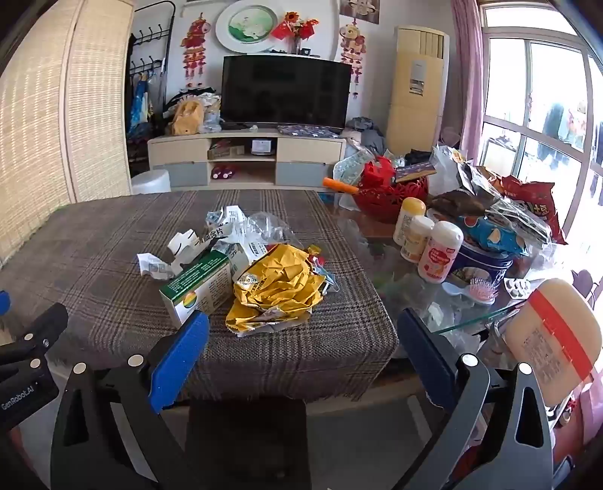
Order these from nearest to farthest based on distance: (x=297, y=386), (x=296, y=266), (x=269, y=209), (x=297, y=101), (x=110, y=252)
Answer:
(x=296, y=266) < (x=297, y=386) < (x=110, y=252) < (x=269, y=209) < (x=297, y=101)

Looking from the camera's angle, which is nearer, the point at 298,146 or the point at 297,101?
the point at 298,146

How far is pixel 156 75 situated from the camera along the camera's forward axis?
1.33m

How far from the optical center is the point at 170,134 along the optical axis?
1398 mm

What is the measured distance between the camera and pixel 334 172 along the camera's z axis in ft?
5.34

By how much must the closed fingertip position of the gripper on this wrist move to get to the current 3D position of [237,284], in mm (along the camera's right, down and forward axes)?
(-66, 0, 101)

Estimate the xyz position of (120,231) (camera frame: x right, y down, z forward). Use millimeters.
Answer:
(-417, -37, 415)

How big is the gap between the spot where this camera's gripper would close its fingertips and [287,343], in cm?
14.6

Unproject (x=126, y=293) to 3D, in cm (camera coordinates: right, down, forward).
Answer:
(-26.9, 7.0, 27.7)

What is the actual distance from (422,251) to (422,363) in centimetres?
37.6

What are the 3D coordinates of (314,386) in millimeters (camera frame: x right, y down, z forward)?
(19, 202, 295)

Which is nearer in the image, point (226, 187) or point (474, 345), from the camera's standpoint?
point (474, 345)

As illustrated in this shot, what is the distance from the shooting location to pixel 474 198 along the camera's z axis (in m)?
0.43

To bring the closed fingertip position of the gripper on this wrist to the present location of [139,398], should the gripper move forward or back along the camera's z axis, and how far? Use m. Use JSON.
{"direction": "back", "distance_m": 0.085}

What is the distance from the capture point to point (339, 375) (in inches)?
11.04

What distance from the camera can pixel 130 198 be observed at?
576mm

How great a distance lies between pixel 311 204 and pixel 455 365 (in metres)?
0.57

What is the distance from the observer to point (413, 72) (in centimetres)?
131.8

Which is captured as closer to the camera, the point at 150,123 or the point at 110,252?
the point at 110,252

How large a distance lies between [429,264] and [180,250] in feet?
1.38

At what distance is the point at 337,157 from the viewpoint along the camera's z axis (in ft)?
5.25

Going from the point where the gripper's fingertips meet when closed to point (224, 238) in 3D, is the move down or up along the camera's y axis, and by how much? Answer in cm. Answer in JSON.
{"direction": "up", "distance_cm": 4.9}

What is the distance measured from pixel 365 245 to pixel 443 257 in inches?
7.44

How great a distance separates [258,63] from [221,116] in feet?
1.83

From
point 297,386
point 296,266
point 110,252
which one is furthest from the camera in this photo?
point 110,252

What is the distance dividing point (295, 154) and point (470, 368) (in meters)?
1.65

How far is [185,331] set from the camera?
0.08 m
